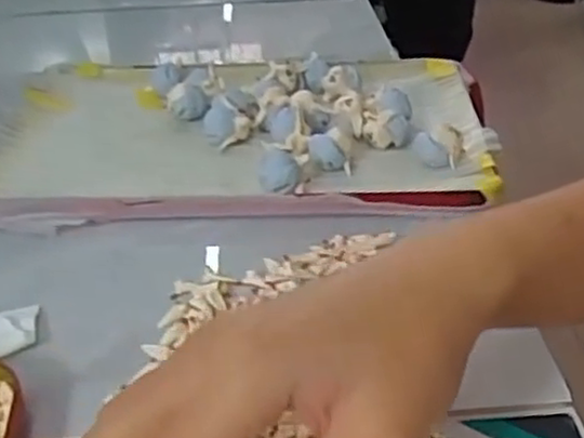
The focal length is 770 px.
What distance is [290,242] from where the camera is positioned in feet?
1.366

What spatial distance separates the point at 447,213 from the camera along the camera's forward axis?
39.9 cm

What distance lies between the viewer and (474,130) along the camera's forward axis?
464 millimetres

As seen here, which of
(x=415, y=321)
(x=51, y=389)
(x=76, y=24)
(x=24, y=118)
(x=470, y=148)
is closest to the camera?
(x=415, y=321)

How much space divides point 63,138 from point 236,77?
0.137m

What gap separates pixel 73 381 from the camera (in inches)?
12.18

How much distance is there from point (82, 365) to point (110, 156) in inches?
7.63

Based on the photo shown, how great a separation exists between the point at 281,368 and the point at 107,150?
0.323m

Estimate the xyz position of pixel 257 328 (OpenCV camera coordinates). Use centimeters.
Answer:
(-0.9, 3.0, 21.0)

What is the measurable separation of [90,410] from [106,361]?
0.028 meters

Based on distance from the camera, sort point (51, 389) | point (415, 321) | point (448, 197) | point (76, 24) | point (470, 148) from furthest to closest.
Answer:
1. point (76, 24)
2. point (470, 148)
3. point (448, 197)
4. point (51, 389)
5. point (415, 321)

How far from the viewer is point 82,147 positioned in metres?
0.489

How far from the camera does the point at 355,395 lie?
20.4 centimetres

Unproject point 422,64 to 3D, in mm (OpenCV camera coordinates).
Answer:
(95, -113, 566)

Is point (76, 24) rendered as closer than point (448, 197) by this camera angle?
No

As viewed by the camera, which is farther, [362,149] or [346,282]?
[362,149]

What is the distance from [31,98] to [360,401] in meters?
0.409

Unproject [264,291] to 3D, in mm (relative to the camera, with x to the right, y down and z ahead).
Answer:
(-12, 33, 349)

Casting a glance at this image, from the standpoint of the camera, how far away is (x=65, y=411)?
11.67 inches

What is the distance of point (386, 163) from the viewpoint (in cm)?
46.0

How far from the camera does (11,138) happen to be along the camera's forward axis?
0.490 meters

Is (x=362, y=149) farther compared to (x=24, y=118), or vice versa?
(x=24, y=118)

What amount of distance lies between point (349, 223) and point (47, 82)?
27.7 centimetres
